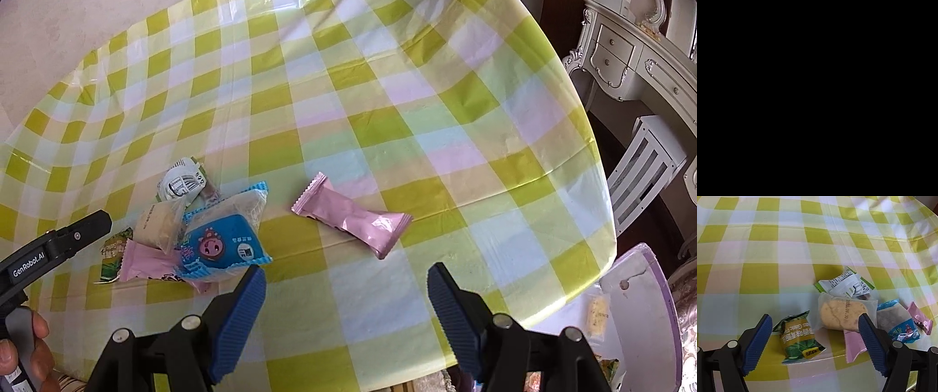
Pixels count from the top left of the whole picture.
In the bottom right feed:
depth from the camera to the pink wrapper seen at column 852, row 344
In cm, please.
13.9 centimeters
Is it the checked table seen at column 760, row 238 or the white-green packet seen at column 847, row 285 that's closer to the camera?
The white-green packet
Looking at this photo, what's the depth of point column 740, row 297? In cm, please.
16.6 centimeters
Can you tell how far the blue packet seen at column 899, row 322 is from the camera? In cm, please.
16.4 centimeters
